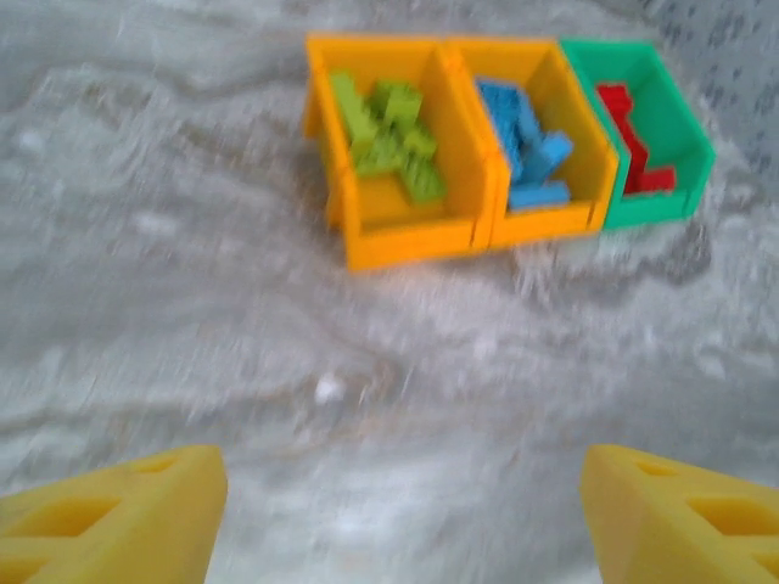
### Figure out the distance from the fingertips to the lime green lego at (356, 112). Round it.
approx 33 centimetres

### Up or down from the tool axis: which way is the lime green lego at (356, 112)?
up

